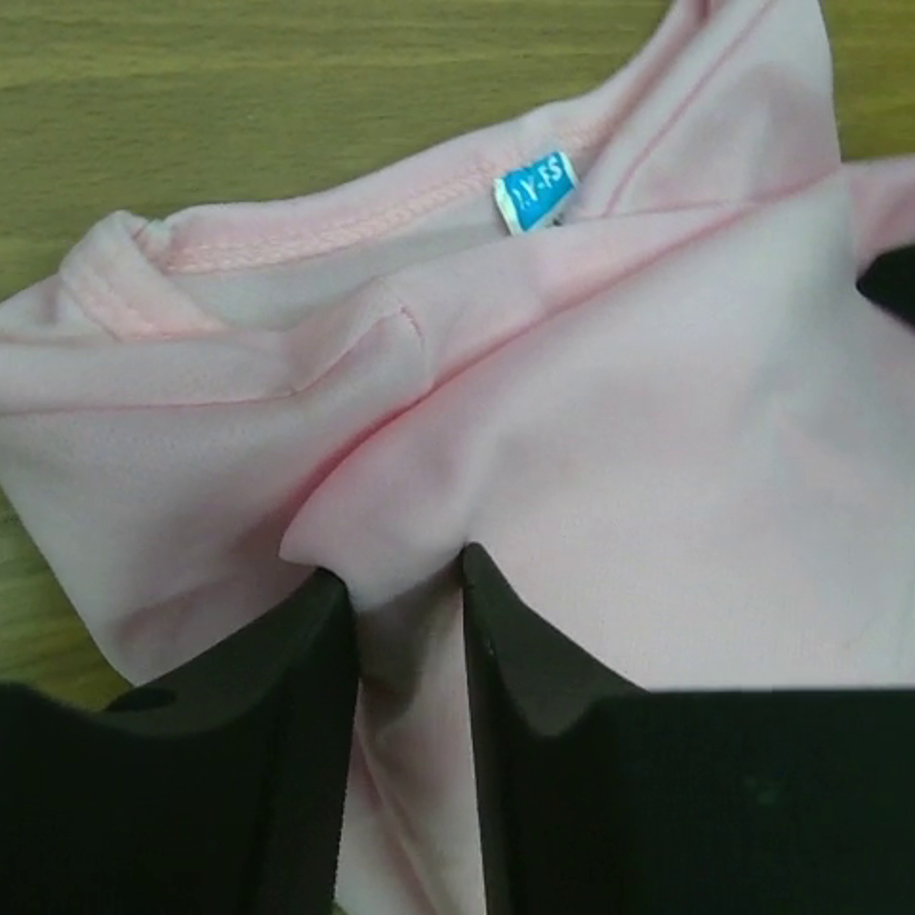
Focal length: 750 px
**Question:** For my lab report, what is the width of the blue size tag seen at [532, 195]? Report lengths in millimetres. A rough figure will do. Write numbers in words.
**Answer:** fourteen millimetres

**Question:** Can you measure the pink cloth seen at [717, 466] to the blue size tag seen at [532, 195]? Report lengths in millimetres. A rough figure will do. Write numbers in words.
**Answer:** eighty millimetres

